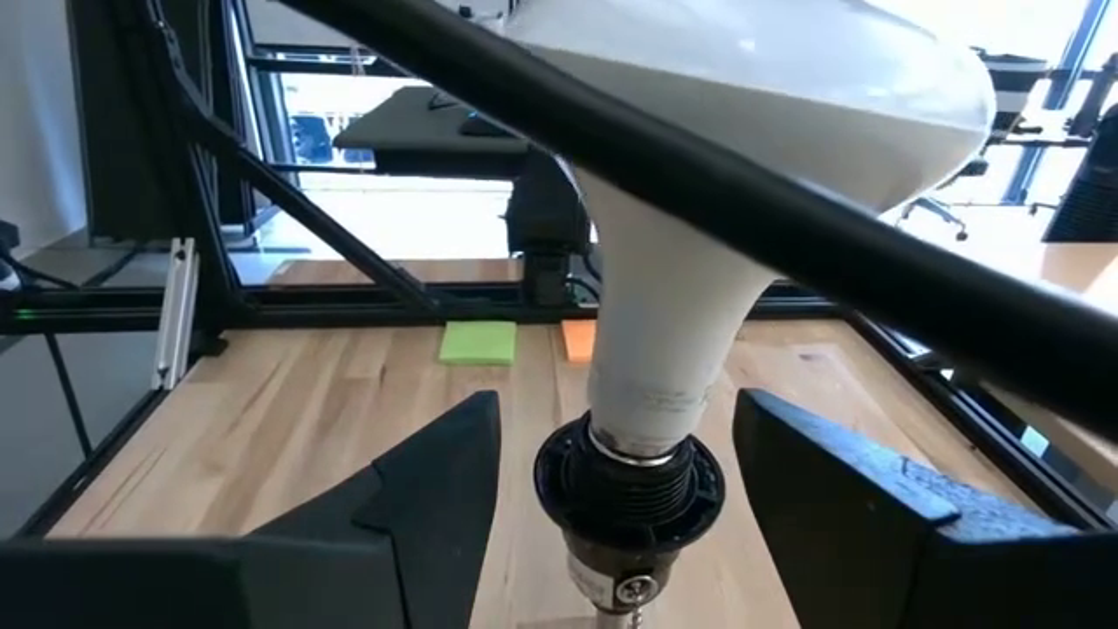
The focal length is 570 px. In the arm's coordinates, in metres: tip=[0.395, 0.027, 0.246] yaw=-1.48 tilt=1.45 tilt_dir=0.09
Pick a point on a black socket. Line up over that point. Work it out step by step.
Black socket: at (628, 484)
Spot straight below the gripper: (622, 412)
Offset right in the picture ≈ 0.007 m
Offset up in the picture ≈ 0.016 m (measured parallel to the ground, though from here the point appears below the landing spot)
Picture right, in the arm's axes = (cos(yaw), sin(yaw)) = (cos(-1.48), sin(-1.48)) = (0.091, -0.996)
Picture up, in the arm's axes = (-sin(yaw), cos(yaw)) = (0.996, 0.091)
Move = offset right × picture right + offset up × picture up = 0.007 × (0.091, -0.996) + 0.016 × (0.996, 0.091) = (0.017, -0.006) m
Goal = tip + move = (0.395, 0.027) + (0.017, -0.006) = (0.412, 0.021) m
Length of the move = √(0.017² + (-0.006)²) = 0.018 m
Lined up already (within 0.02 m)? 0.018 < 0.02, so yes
